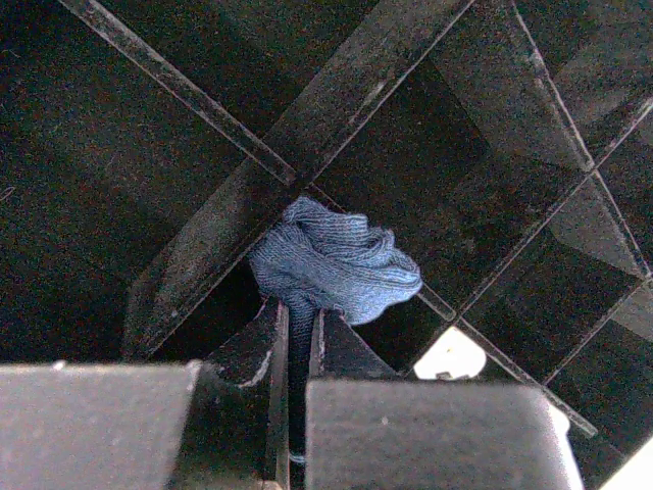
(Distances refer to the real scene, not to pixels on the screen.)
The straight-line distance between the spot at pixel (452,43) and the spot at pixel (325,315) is 11 cm.
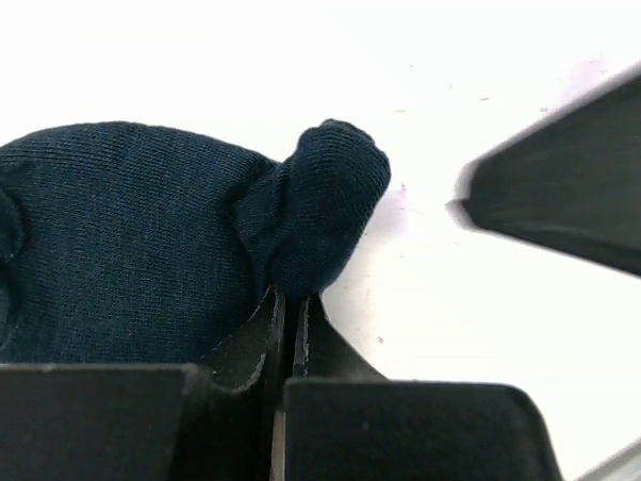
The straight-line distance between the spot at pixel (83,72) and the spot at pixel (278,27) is 7 cm.
